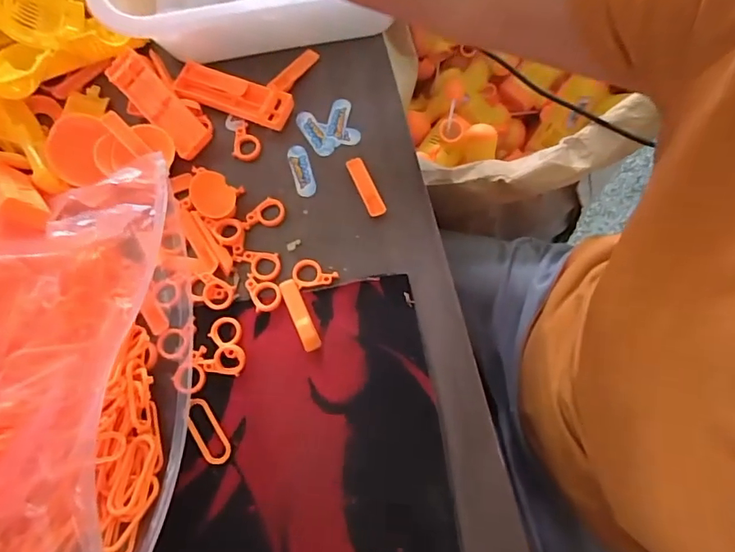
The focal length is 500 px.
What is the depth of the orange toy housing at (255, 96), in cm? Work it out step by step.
Opposite edges: (173, 89), (319, 56)
Physical size ≈ 14.0 cm
Size in the image = √((319 − 173)² + (89 − 56)²) = 150 px
Distance = focal length × physical size / size in the image = 500 × 14.0 / 150 = 46.7 cm
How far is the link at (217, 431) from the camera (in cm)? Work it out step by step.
Opposite edges: (191, 400), (227, 461)
Physical size ≈ 5.5 cm
Size in the image = √((227 − 191)² + (461 − 400)²) = 71 px
Distance = focal length × physical size / size in the image = 500 × 5.5 / 71 = 38.7 cm
